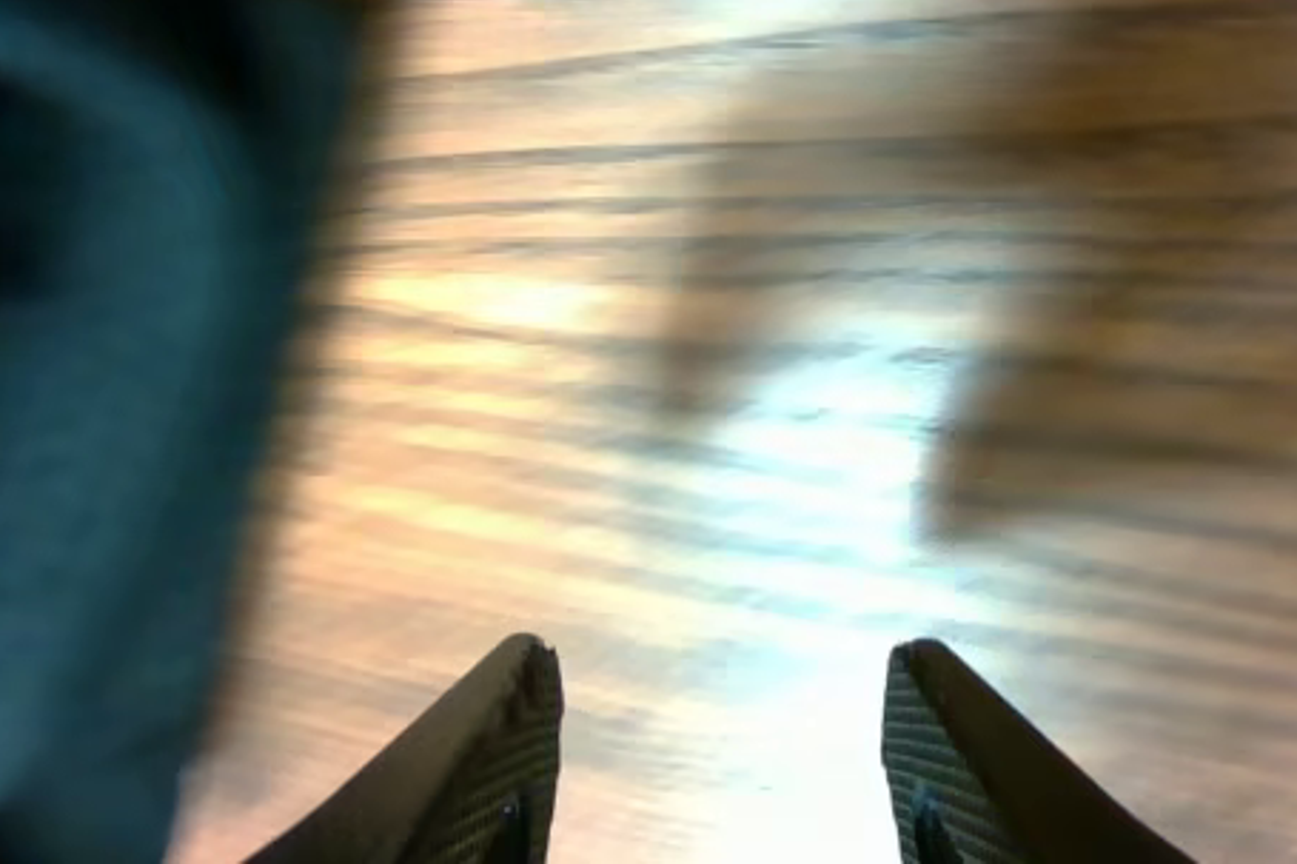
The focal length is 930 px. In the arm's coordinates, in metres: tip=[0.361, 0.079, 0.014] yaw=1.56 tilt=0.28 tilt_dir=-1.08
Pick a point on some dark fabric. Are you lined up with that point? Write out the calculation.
Dark fabric: pixel (84, 84)
Where the gripper would land: (765, 528)
Gap right in the image ≈ -0.080 m
Gap up in the image ≈ 0.050 m
Image right, in the arm's axes = (cos(yaw), sin(yaw)) = (cos(1.56), sin(1.56)) = (0.011, 1.000)
Image up, in the arm's axes = (-sin(yaw), cos(yaw)) = (-1.000, 0.011)
Move = gap right · image right + gap up · image up = -0.080 · (0.011, 1.000) + 0.050 · (-1.000, 0.011) = (-0.051, -0.079) m
Target = tip + move = (0.361, 0.079) + (-0.051, -0.079) = (0.310, 0.000) m
Length of the move = √((-0.051)² + (-0.079)²) = 0.094 m
Lined up (within 0.02 m)? 0.094 ≥ 0.02, so no
